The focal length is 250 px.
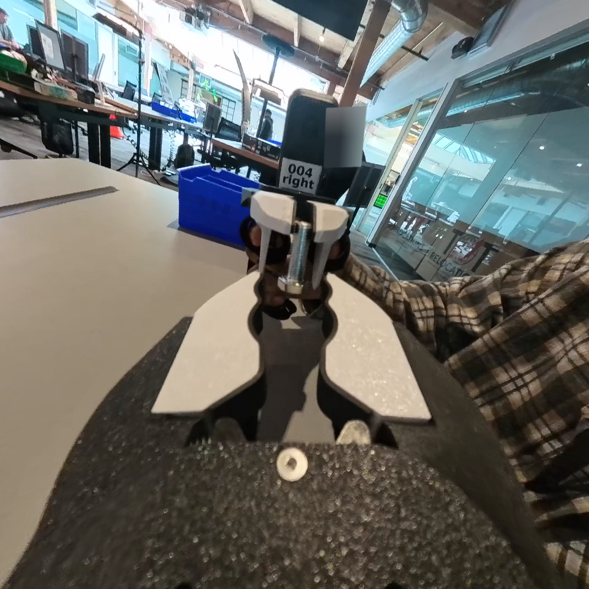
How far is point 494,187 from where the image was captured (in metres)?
2.822

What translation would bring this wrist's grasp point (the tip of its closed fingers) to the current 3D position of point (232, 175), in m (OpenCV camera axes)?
(-0.156, -0.292, 0.481)

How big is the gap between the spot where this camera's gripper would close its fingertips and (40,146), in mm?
4264

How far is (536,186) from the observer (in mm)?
2426

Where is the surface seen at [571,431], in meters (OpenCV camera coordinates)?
(0.266, 0.131, 0.237)

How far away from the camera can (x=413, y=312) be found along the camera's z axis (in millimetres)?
375

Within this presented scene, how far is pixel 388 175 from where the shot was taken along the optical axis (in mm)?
4715

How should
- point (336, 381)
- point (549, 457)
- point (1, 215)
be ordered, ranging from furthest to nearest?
1. point (1, 215)
2. point (549, 457)
3. point (336, 381)

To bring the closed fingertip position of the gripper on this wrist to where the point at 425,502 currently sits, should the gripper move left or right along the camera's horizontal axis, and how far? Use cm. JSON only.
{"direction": "right", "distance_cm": 2.4}

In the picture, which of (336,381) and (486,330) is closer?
(336,381)

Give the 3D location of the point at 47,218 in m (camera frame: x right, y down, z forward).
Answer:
(-0.355, -0.109, 0.355)

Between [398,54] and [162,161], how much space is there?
4833mm

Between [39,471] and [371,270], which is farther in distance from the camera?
[371,270]

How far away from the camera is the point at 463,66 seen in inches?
122.35

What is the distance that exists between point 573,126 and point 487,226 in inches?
39.35

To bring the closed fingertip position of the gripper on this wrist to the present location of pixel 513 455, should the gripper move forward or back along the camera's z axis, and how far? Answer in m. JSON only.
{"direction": "forward", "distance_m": 0.128}

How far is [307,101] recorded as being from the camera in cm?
20.5

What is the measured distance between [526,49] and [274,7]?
466.7 centimetres

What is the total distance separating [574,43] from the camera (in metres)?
2.012

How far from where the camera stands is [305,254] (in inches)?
5.12

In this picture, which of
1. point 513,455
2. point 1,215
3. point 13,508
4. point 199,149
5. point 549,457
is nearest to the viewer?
point 13,508

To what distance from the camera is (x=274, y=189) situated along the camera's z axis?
8.24 inches

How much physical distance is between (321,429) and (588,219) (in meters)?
3.051

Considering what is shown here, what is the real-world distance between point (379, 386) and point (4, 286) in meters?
0.344

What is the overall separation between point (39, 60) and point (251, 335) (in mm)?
3515

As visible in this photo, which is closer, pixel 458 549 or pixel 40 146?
pixel 458 549

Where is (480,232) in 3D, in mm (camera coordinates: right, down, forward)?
(2074, -693, 2759)
